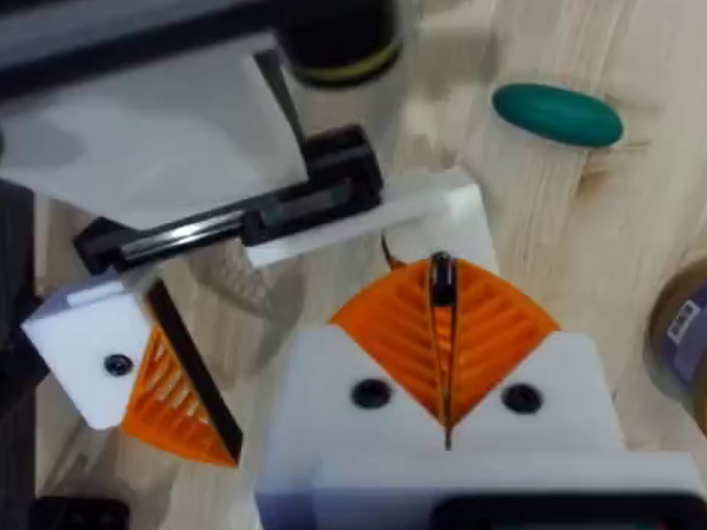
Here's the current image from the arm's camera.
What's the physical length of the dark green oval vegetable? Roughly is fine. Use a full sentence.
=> Lengthwise, the dark green oval vegetable comes in at around 9 centimeters.
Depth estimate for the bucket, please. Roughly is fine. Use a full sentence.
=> Measured from the camera, the bucket is 38 centimeters away.
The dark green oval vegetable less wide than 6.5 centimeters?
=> Yes
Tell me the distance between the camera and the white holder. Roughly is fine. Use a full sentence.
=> The white holder is at a depth of 20 centimeters.
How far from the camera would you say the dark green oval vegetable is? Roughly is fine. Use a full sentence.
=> The camera's distance to the dark green oval vegetable comes out to 35 centimeters.
